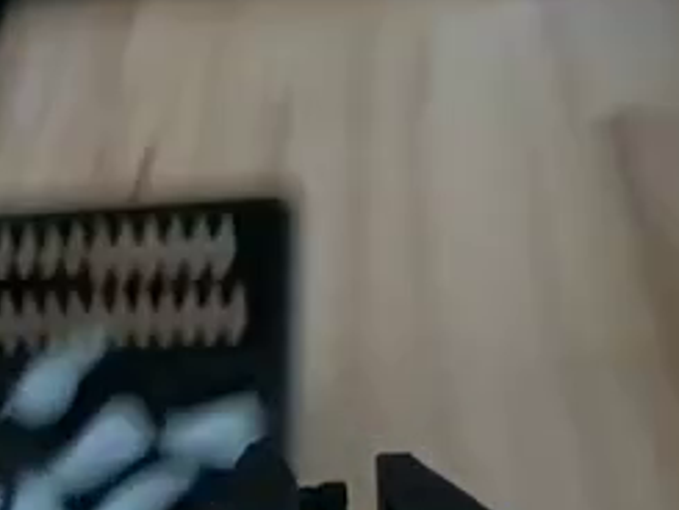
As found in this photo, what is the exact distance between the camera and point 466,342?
25.9cm

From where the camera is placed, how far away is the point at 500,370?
0.252 metres

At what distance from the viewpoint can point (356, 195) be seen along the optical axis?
1.005ft

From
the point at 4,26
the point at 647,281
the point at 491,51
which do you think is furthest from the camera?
the point at 4,26

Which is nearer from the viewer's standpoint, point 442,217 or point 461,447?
point 461,447

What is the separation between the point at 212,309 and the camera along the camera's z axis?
0.250 m

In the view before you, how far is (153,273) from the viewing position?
246 millimetres

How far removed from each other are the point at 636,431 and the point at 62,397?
0.156m

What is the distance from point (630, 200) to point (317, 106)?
4.65 inches

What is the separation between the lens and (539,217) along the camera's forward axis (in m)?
0.291

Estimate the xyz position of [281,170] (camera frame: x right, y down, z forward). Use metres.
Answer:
(-0.021, -0.029, 0.318)

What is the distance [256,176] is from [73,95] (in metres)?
0.094

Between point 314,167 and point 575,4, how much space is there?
135 millimetres

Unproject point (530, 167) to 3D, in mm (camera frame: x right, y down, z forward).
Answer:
(64, -29, 307)

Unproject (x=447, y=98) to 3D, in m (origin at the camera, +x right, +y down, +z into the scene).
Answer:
(0.039, -0.056, 0.337)

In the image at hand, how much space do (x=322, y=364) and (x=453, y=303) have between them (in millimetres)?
44

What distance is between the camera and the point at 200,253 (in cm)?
24.1

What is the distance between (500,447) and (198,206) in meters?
0.101

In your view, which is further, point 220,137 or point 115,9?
point 115,9

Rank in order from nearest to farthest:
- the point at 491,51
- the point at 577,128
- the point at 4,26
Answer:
the point at 577,128, the point at 491,51, the point at 4,26

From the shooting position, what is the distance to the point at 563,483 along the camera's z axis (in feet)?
0.739

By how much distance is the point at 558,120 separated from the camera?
0.323 m
